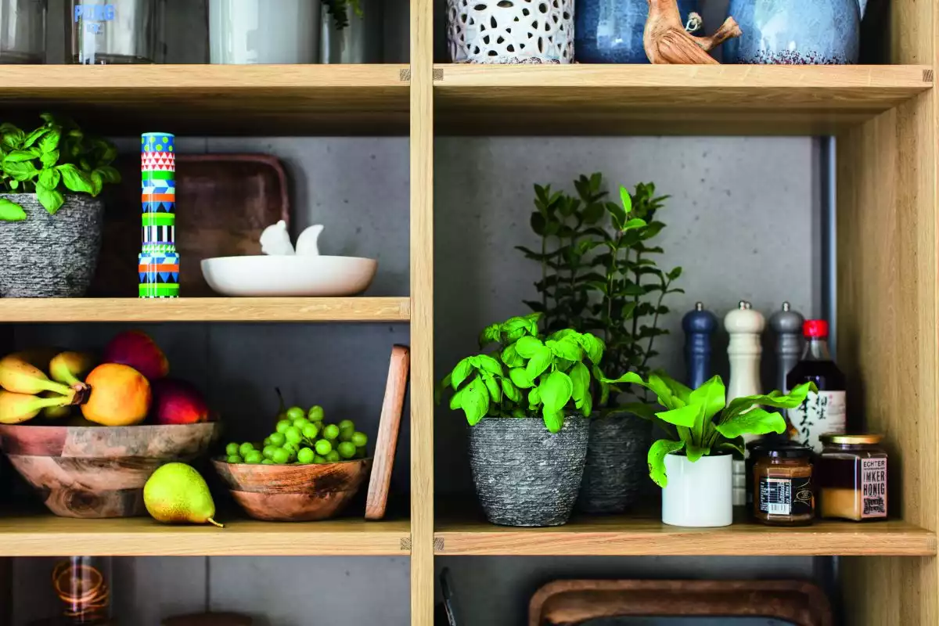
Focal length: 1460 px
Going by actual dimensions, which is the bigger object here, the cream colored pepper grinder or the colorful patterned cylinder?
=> the cream colored pepper grinder
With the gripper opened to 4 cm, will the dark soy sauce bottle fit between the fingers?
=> no
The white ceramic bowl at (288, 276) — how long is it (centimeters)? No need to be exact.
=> 20 cm
